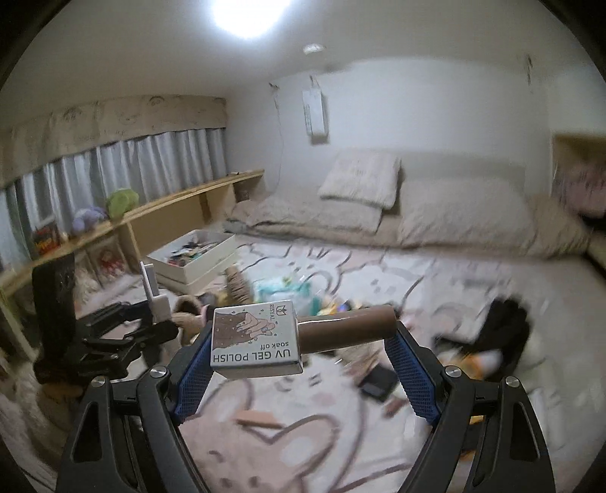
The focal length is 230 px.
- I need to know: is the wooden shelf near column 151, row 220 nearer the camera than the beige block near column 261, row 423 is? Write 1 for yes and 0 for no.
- 0
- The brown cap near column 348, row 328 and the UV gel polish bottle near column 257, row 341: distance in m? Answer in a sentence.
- Taking depth into account, the brown cap near column 348, row 328 and the UV gel polish bottle near column 257, row 341 are 0.039 meters apart.
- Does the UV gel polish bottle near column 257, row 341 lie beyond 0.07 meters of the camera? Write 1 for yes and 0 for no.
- 1
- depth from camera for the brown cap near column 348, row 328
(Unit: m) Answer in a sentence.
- The distance from the camera to the brown cap near column 348, row 328 is 0.098 meters.
